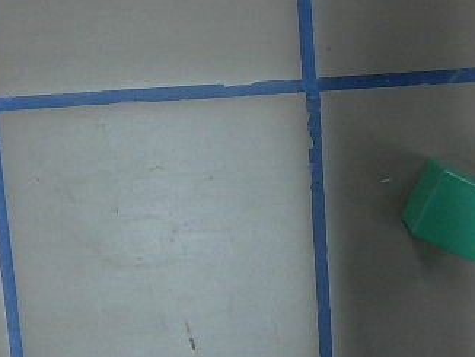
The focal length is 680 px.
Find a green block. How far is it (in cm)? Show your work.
Position in the image: (453, 210)
Endpoints: (436, 245), (469, 180)
Apparent size = sqrt((469 - 436)^2 + (245 - 180)^2) = 73 px
Actual size: about 5.2 cm
Depth = focal length * actual size / apparent size = 680 * 5.2 / 73 = 48.4 cm
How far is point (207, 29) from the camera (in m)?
0.49
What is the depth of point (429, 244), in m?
0.52
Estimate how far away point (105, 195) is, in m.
0.52
